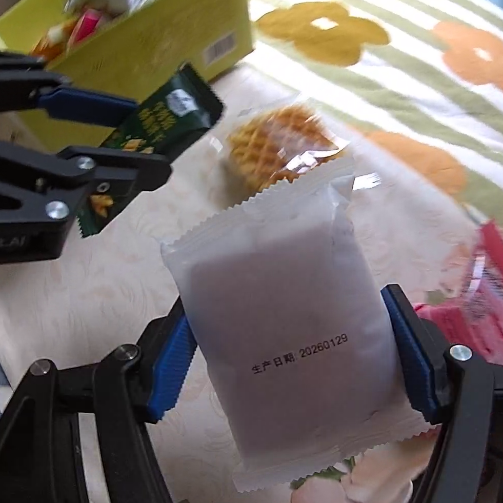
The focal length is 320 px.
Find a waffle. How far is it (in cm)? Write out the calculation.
Position in the image: (285, 142)
Edge pixels: (236, 168), (322, 123)
Size in pixels = sqrt((322 - 236)^2 + (168 - 123)^2) = 97 px
Physical size: about 7.8 cm
Distance = focal length * physical size / size in pixels = 320 * 7.8 / 97 = 25.7 cm
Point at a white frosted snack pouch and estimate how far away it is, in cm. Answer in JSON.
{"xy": [282, 299], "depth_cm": 9.1}
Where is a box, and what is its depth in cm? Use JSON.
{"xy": [197, 22], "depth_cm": 22.4}
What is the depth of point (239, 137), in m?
0.243
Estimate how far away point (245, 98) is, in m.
0.294
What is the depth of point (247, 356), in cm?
8.9
